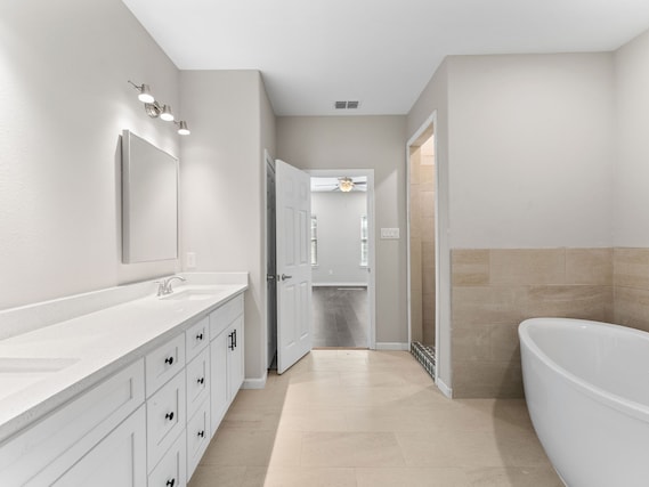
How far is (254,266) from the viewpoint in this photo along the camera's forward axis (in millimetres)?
2778

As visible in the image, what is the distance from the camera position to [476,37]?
7.96 ft

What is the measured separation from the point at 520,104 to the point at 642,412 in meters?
2.23

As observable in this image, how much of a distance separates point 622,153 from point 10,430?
11.8ft

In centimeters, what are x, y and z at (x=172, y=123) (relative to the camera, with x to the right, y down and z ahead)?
(-121, -96, 265)

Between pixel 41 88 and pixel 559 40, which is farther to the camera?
pixel 559 40

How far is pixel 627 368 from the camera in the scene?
2.15 metres

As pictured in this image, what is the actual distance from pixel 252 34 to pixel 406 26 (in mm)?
1068

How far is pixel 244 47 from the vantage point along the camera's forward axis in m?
2.49

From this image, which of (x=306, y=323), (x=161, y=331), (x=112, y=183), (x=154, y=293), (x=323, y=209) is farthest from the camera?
(x=323, y=209)

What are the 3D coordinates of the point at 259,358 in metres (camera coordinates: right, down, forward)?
(-0.55, 0.98, 2.83)

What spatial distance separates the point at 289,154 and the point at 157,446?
10.3ft

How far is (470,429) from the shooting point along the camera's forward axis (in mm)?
2252

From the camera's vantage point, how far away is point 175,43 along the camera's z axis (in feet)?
7.97

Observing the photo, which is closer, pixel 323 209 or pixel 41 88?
pixel 41 88

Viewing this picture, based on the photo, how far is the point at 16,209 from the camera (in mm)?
1325

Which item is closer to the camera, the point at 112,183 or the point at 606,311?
the point at 112,183

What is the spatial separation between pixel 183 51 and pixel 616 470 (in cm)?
347

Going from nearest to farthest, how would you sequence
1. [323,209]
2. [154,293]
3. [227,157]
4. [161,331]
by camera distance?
[161,331], [154,293], [227,157], [323,209]

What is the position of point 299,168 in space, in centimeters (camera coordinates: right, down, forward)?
(-29, -87, 384)

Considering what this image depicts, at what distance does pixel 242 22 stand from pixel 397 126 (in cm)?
216

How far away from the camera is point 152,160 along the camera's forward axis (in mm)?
2294

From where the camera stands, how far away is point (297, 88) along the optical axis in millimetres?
3147
